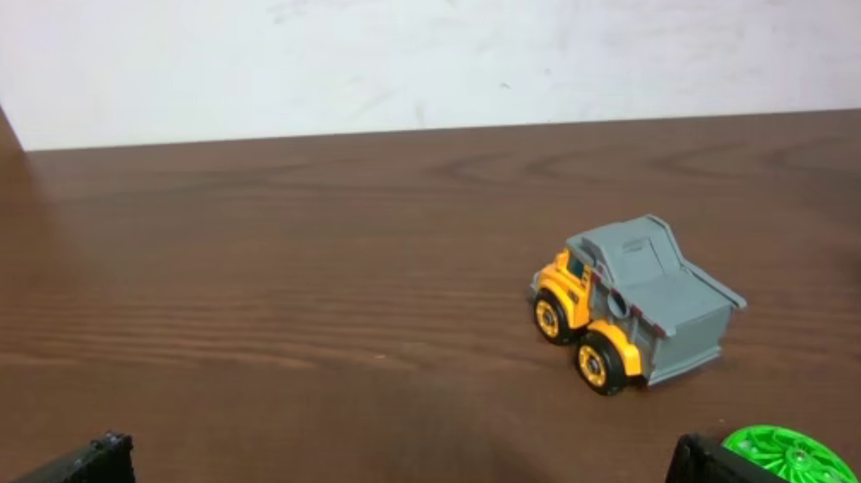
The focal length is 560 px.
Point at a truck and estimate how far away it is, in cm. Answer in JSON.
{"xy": [630, 304], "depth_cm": 26.6}
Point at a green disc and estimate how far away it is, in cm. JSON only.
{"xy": [786, 453], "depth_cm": 23.3}
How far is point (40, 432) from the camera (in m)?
0.32
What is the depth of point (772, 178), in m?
0.46
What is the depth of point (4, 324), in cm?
40.3
